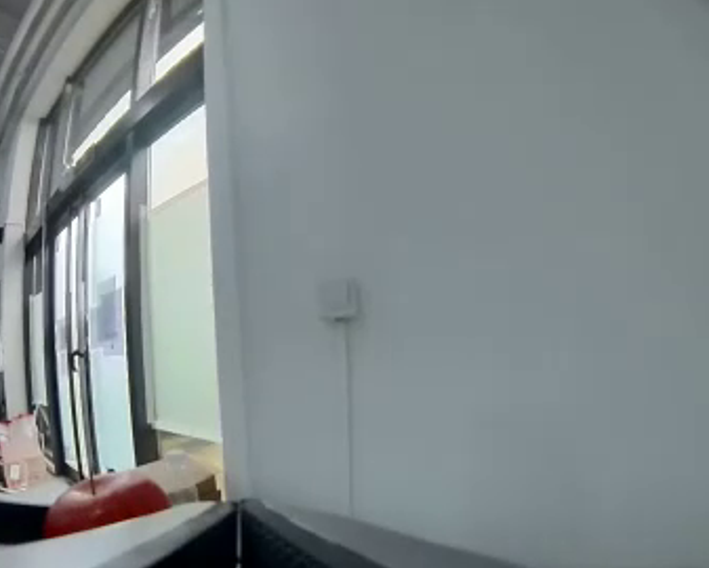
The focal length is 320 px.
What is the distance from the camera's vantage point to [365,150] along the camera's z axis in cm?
74.2

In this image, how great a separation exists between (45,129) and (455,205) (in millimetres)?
4845

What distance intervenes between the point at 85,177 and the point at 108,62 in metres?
1.489

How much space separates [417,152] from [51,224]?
10.337 feet

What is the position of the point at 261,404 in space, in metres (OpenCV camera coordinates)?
(-0.224, 0.307, 0.746)

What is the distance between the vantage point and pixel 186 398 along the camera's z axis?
1.282m

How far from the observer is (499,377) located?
1.900 feet

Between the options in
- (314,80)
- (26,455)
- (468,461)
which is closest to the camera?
(468,461)

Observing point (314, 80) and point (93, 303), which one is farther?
point (93, 303)

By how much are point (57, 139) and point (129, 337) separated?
282.2 centimetres

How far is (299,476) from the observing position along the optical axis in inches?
26.61

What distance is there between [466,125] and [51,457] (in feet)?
11.950

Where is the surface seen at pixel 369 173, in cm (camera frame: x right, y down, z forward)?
(3.9, -24.6, 73.2)

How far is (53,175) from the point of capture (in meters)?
2.252

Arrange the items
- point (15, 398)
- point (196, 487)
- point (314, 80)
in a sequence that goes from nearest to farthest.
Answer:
point (196, 487), point (314, 80), point (15, 398)

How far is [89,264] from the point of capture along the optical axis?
5.771 feet

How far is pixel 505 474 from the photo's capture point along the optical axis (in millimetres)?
536

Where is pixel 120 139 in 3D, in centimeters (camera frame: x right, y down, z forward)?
(-138.9, -99.6, 161.2)

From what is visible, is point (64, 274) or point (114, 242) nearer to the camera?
point (114, 242)

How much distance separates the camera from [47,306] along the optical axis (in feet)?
6.322

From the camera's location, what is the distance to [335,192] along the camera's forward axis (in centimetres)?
75.7

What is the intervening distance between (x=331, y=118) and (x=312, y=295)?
0.444m

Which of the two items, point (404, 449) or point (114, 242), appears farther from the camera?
point (114, 242)
